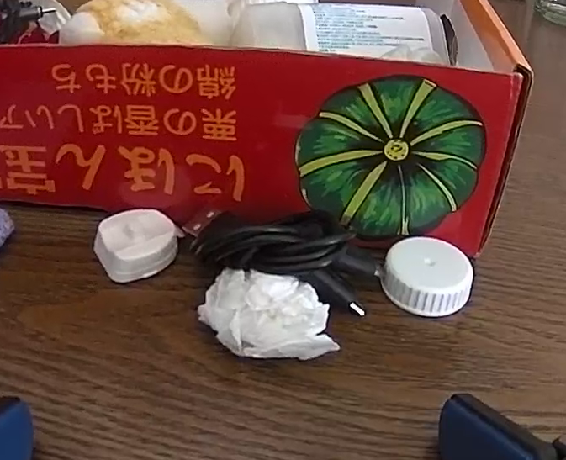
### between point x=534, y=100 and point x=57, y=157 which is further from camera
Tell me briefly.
Probably point x=534, y=100.

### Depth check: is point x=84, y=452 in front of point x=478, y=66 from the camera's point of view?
Yep

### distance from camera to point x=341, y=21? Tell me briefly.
About 236 mm from the camera.

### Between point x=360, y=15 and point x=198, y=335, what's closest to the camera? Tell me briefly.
point x=198, y=335

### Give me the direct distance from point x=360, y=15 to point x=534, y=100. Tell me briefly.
Around 154 mm, point to point.

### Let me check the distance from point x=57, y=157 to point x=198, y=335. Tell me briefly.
Around 80 mm.

